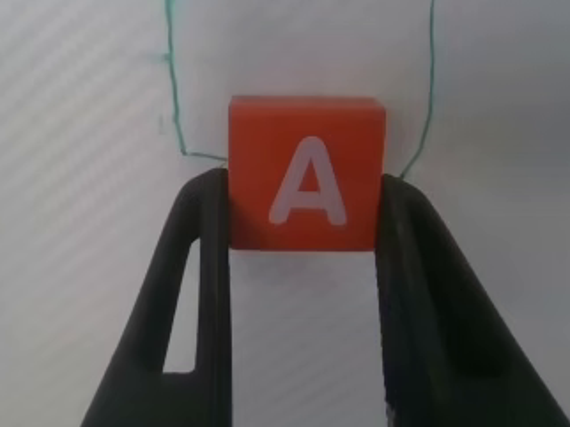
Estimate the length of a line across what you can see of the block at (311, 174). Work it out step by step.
Real size ~ 3.0 cm
Edge pixels: (229, 174), (381, 174)
Size in pixels = 381 - 229 = 152 px
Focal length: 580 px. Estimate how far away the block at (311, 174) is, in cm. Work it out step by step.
Depth = focal length * real size / size in pixels = 580 * 3.0 / 152 = 11.4 cm
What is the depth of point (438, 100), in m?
0.129
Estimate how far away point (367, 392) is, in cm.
15.5
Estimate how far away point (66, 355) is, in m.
0.152
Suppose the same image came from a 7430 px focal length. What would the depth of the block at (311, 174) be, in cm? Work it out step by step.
Depth = focal length * real size / size in pixels = 7430 * 3.0 / 152 = 146.6 cm
